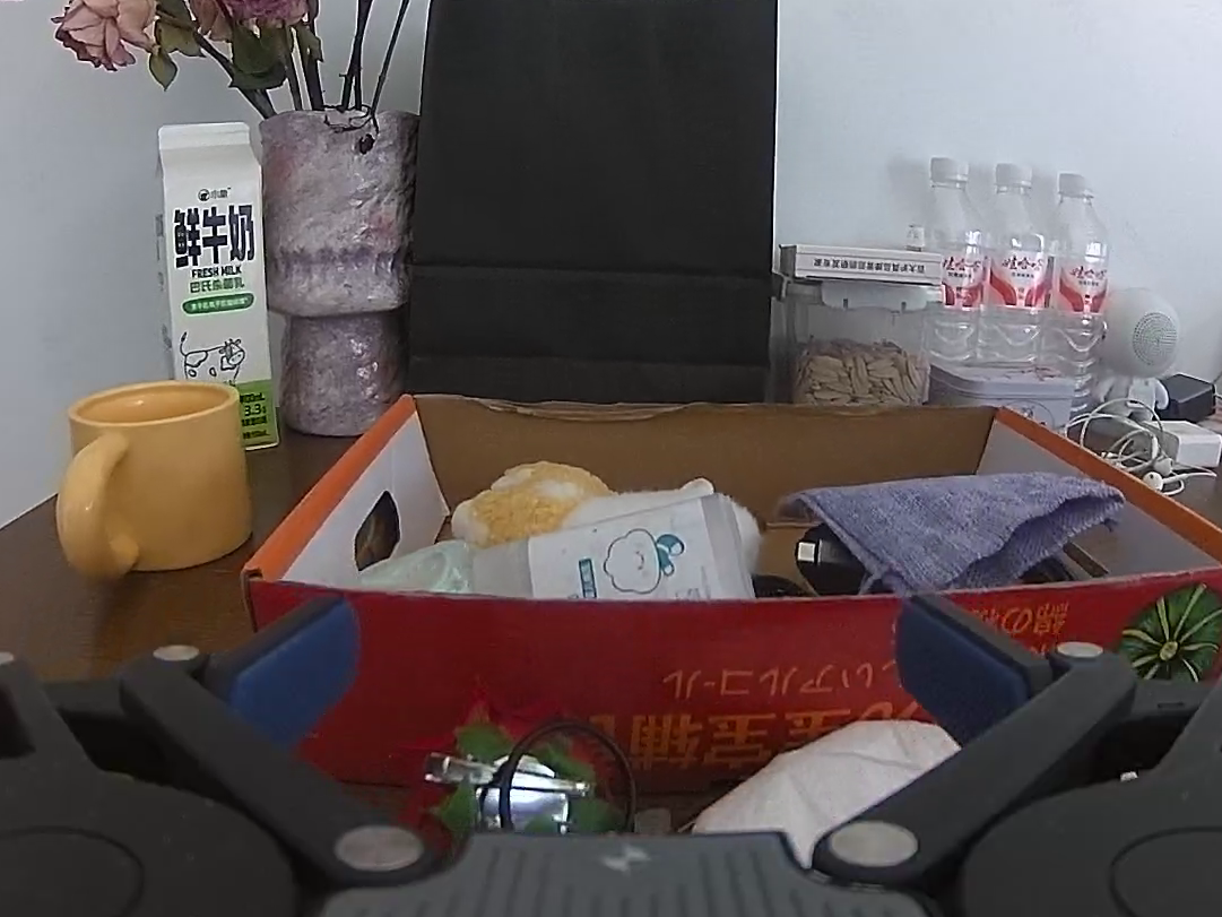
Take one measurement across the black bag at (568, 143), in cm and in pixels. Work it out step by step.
Physical size ~ 24.8 cm
Opposite edges: (419, 137), (773, 152)
Size in pixels = sqrt((773 - 419)**2 + (152 - 137)**2) = 354 px
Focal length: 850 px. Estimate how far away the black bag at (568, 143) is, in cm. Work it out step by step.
Distance = focal length * physical size / size in pixels = 850 * 24.8 / 354 = 59.5 cm
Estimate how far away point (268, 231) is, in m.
0.568
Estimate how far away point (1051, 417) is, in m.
0.586
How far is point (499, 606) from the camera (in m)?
0.213
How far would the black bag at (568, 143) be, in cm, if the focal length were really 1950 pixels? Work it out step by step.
Distance = focal length * physical size / size in pixels = 1950 * 24.8 / 354 = 136.6 cm
